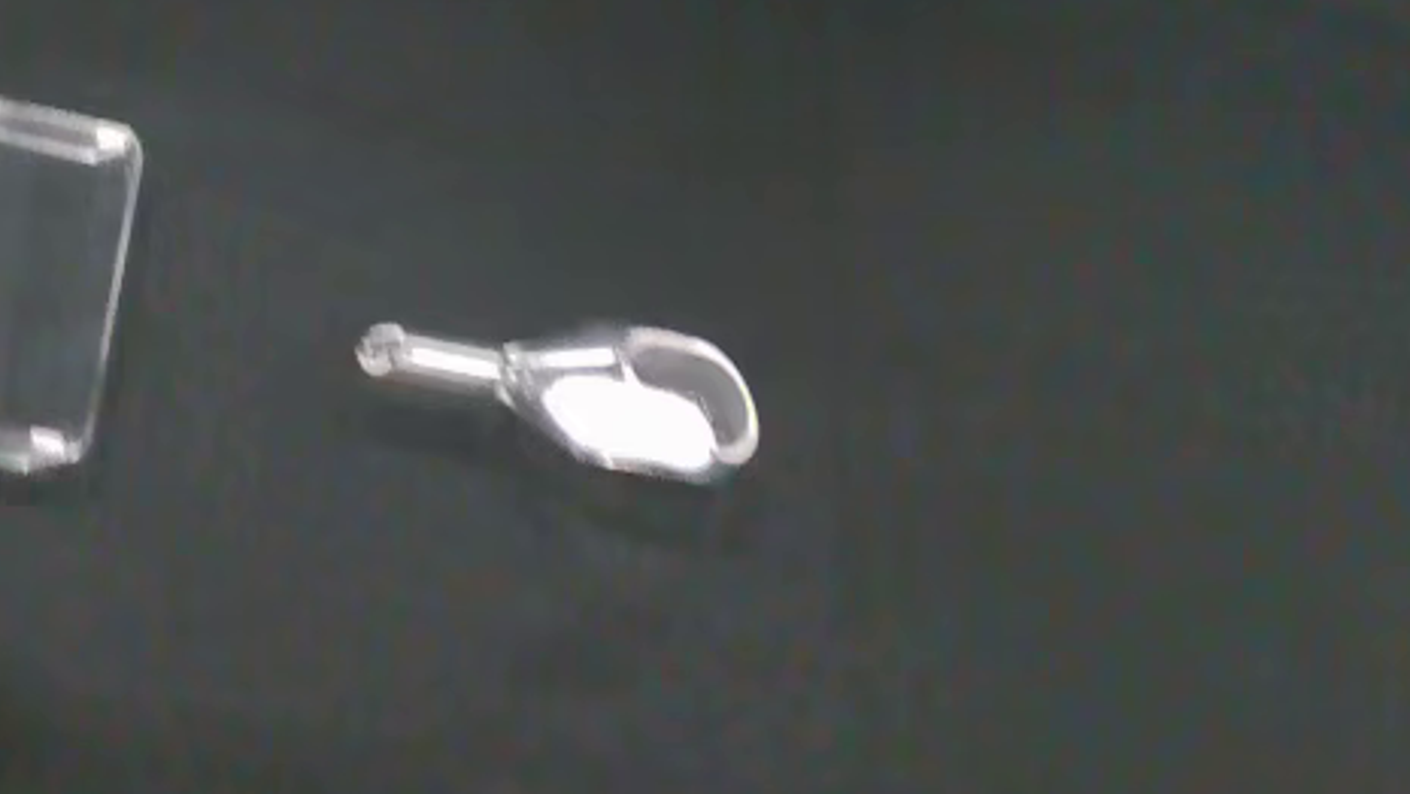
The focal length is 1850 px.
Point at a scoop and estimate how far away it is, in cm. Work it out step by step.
Pixel: (632, 398)
Endpoints: (360, 357), (755, 418)
Span in pixels = sqrt((755 - 360)^2 + (418 - 357)^2) = 400 px
Real span: about 10.6 cm
Distance from the camera = focal length * real span / span in pixels = 1850 * 10.6 / 400 = 49.0 cm
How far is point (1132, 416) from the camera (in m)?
0.552
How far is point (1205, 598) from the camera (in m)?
0.524
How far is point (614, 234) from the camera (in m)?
0.521
